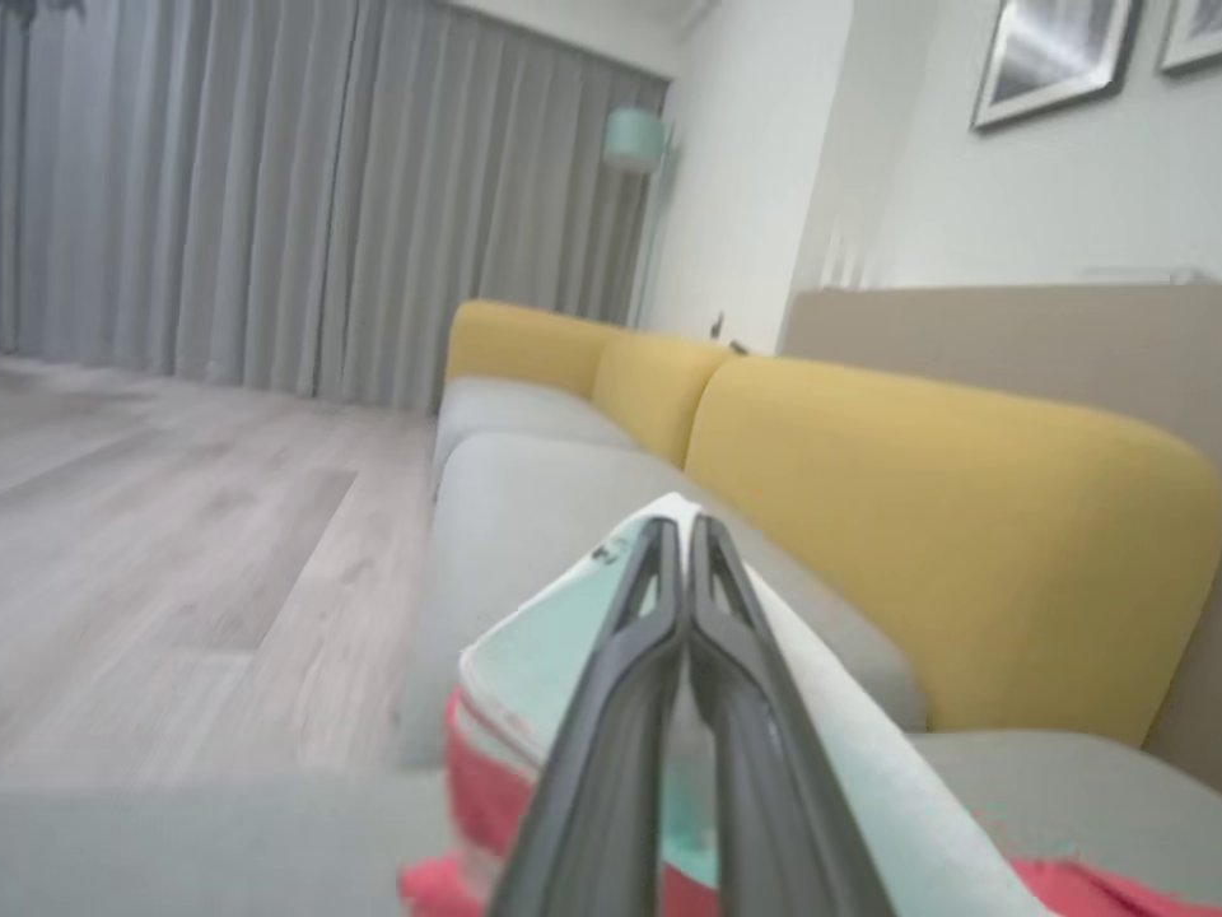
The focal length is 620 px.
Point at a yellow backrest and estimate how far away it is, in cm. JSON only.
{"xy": [1006, 517], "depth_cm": 72.3}
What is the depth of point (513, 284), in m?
3.32
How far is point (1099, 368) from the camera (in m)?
0.97
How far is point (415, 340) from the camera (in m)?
3.23
